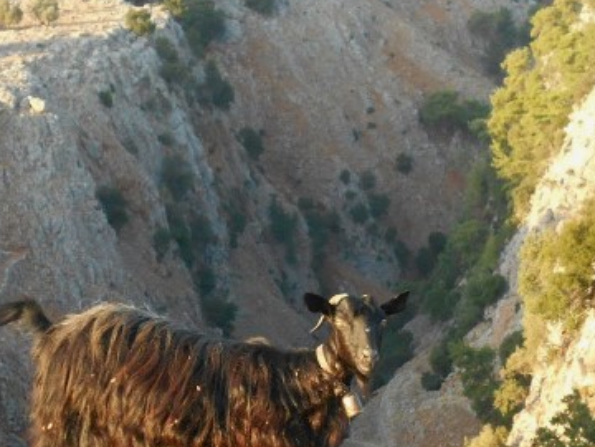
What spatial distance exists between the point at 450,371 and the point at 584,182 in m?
7.64

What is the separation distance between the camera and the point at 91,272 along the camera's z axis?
3812cm

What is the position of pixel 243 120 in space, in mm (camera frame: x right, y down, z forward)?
(-2593, -4961, 57768)

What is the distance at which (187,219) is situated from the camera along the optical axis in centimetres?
4644

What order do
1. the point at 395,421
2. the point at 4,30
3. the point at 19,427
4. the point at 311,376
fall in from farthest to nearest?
the point at 4,30
the point at 395,421
the point at 19,427
the point at 311,376

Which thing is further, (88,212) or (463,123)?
(463,123)

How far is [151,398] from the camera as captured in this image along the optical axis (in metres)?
9.03

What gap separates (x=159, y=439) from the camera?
29.8ft

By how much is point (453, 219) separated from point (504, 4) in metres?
20.9

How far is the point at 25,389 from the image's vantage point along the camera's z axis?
32.6m

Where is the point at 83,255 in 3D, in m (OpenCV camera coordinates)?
(-6.85, 1.04, 37.94)

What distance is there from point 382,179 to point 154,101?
578 inches

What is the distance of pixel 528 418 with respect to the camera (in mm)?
30643

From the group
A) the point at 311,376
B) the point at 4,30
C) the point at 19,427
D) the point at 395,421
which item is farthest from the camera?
the point at 4,30

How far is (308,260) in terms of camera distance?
54089 millimetres

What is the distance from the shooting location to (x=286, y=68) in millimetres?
60312

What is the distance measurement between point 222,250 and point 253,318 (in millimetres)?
3173

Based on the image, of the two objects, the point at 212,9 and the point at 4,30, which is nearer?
the point at 4,30

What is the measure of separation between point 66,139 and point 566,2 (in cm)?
2617

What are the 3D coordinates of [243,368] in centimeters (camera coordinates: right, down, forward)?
(-41, 110, 899)

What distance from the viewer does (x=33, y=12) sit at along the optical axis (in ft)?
159

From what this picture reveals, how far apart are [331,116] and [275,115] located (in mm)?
2919

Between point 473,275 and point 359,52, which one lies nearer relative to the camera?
point 473,275
